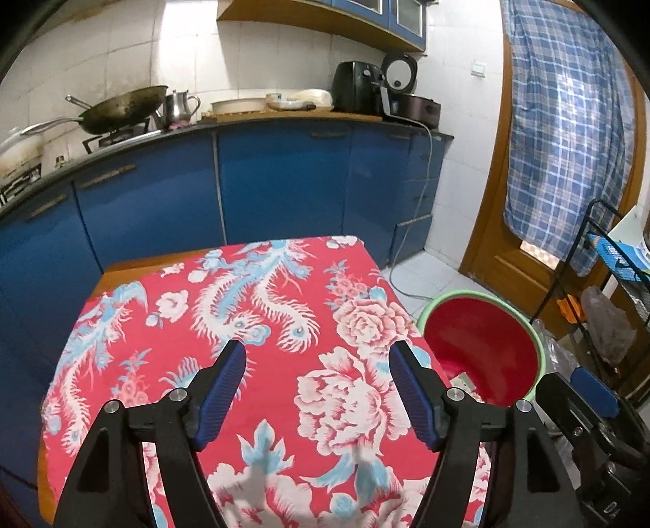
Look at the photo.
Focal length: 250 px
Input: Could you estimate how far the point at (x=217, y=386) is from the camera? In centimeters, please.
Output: 8.1 centimeters
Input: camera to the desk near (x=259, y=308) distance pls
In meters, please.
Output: 0.353 meters
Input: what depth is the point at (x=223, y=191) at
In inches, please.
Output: 24.4 inches
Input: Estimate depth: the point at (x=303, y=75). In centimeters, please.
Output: 97.2 centimeters
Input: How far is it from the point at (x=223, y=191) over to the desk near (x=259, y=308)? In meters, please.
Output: 0.423 meters
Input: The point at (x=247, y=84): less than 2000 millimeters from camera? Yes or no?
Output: Yes
